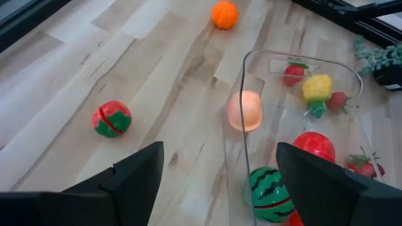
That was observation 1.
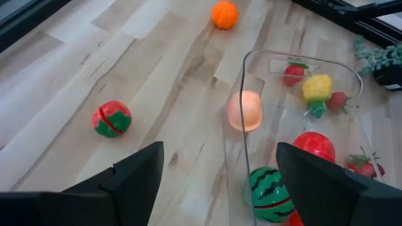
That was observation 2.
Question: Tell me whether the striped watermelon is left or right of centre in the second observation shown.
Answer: Left

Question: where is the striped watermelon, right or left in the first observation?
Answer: Left

